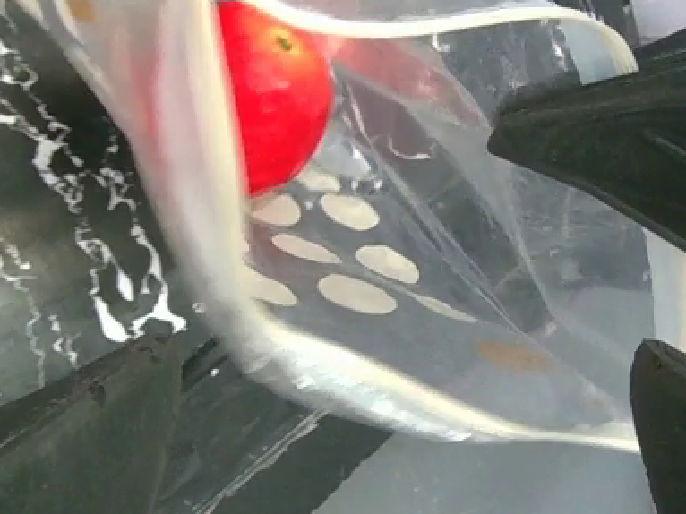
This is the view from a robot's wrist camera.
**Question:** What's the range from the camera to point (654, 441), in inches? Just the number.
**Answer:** 5.1

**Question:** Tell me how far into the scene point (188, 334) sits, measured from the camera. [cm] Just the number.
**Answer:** 41.2

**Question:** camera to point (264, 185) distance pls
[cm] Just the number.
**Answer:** 31.2

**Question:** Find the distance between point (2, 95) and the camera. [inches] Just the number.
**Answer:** 13.5

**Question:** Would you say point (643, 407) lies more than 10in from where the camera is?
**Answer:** no

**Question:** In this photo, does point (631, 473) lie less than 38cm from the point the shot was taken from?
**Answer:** no

